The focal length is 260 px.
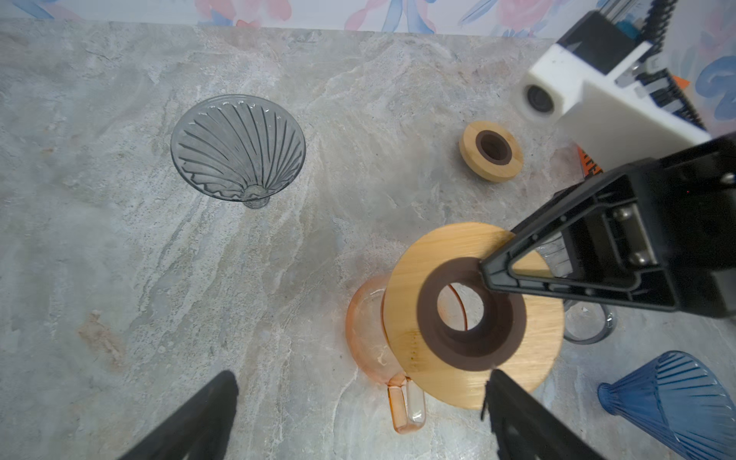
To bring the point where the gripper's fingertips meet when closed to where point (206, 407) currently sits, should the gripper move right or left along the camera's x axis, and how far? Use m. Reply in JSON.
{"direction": "left", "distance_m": 0.045}

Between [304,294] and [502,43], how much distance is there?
25.22 inches

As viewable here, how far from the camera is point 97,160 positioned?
0.918ft

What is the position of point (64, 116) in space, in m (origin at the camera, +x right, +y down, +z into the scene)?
(-0.334, -0.125, 0.289)

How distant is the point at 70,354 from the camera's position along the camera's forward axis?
0.216m

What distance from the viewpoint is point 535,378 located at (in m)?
0.142

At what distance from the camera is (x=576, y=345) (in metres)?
0.325

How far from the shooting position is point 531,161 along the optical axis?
436 millimetres

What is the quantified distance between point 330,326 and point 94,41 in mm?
453

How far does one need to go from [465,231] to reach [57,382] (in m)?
0.332

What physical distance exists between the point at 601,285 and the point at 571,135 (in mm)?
92

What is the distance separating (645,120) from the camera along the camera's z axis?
0.426ft

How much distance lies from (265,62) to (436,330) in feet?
1.373

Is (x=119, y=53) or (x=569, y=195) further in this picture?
(x=119, y=53)

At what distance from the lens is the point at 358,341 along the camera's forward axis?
10.24 inches

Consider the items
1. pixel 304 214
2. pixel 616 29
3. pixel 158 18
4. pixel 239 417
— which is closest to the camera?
pixel 616 29

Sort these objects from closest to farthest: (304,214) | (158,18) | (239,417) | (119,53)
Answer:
(239,417), (304,214), (119,53), (158,18)

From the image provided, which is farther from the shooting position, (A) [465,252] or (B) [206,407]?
(A) [465,252]

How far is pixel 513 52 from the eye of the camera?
1.813 feet

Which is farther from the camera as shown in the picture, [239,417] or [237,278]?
[237,278]

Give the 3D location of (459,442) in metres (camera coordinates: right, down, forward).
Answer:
(0.095, 0.192, 0.255)

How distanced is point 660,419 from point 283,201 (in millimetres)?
424

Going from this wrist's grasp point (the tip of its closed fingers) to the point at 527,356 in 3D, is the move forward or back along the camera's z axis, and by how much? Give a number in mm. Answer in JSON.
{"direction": "forward", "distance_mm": 49}

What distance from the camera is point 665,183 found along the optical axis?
12.3 cm

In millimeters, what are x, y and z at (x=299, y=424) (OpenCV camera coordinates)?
(-57, 160, 233)

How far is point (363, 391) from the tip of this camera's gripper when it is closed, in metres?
0.185

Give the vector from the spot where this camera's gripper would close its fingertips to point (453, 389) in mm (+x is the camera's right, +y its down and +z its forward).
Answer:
(52, 31, 52)
